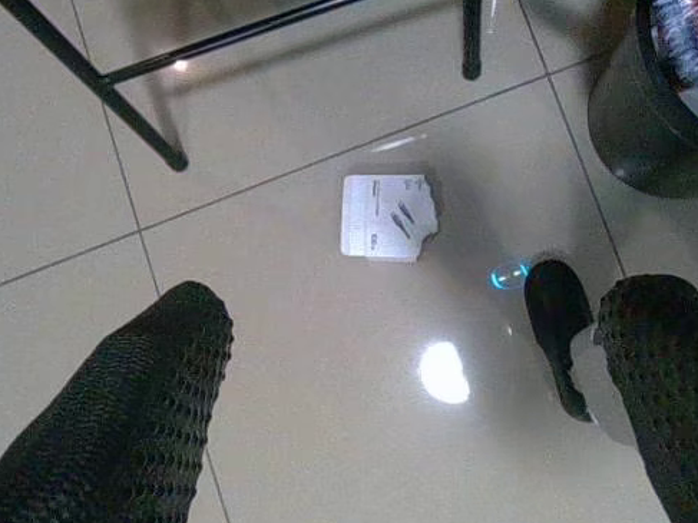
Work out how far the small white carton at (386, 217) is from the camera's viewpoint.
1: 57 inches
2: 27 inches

2

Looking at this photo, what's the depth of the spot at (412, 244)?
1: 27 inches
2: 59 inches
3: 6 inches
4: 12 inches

1

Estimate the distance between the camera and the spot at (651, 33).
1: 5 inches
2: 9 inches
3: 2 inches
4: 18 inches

4

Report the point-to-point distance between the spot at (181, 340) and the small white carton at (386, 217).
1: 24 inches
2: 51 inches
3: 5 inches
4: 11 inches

1

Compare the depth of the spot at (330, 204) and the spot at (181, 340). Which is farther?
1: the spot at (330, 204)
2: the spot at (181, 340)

1

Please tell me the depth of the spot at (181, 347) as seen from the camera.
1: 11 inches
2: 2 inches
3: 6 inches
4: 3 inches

4

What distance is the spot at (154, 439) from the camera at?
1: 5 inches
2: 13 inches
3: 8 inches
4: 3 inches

4

